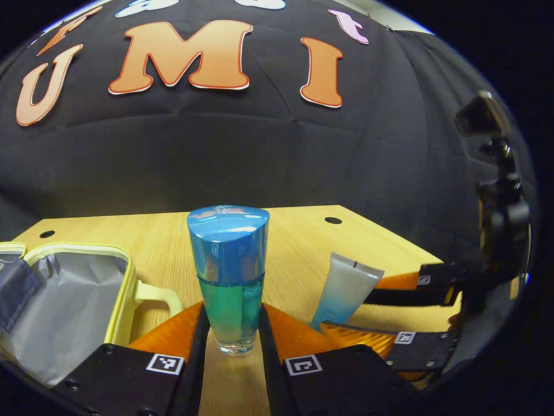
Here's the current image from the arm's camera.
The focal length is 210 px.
- Estimate the distance that separates the blue bottle at (229, 276) and the point at (277, 84). Tell me briefly.
- ~606 mm
